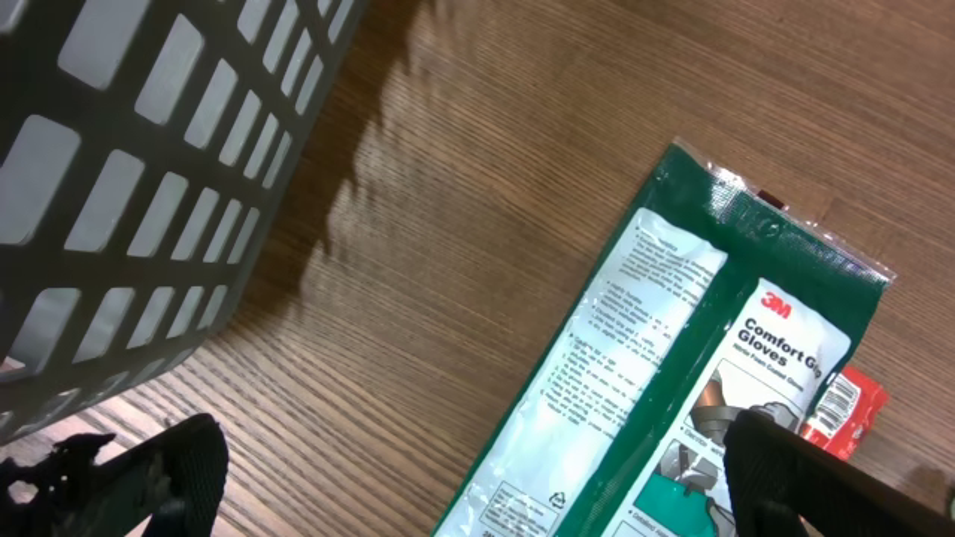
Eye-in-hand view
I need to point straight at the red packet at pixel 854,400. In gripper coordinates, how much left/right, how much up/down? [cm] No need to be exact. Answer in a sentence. To line the gripper up with the red packet at pixel 854,400 in its own frame, it should move 20 centimeters to the right and 10 centimeters down.
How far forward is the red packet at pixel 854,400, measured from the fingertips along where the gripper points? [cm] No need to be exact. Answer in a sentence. Depth-wise, along the approach, the red packet at pixel 854,400 lies in front of the fingers by 13 centimeters.
